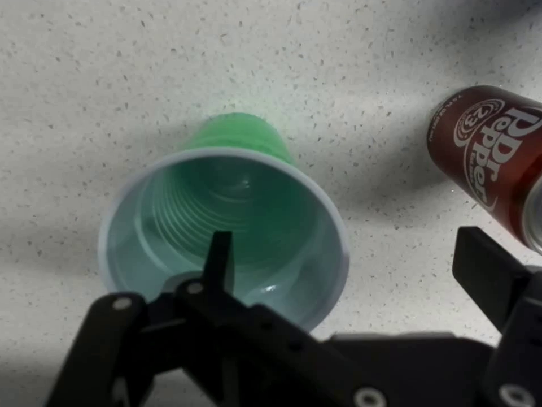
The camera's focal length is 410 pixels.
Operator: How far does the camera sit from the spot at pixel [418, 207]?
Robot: 0.282 m
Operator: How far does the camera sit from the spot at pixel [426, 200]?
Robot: 0.280 m
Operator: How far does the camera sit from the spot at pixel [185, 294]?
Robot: 0.112 m
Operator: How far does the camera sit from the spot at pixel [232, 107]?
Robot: 0.251 m
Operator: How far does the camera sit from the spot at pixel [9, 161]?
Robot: 0.265 m
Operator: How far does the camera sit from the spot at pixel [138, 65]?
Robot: 0.241 m
